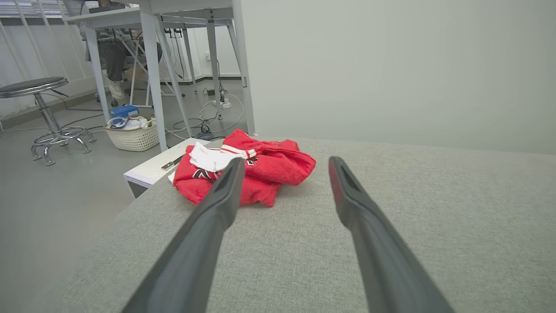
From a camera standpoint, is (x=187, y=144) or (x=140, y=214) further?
(x=187, y=144)

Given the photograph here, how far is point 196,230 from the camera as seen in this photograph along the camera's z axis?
2.60 inches

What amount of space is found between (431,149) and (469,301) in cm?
31.1

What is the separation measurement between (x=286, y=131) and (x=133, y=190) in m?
0.619

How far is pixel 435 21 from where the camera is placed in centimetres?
51.5

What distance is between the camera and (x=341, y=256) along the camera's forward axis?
230mm

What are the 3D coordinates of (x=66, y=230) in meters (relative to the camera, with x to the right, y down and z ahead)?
(-0.806, 0.310, 0.772)

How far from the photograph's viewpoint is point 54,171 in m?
1.162

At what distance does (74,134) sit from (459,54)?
2.203m

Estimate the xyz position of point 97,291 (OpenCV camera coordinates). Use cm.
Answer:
(-19.5, 15.4, 21.8)

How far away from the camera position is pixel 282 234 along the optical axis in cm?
25.9

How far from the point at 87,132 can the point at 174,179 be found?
5.210 feet

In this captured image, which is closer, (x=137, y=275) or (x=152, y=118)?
(x=137, y=275)

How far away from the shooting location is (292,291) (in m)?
0.205

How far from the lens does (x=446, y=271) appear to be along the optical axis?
0.677ft

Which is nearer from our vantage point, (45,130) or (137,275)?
(137,275)

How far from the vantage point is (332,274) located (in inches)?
8.45

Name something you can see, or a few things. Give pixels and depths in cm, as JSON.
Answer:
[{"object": "white basket", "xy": [132, 138], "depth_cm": 124.3}]
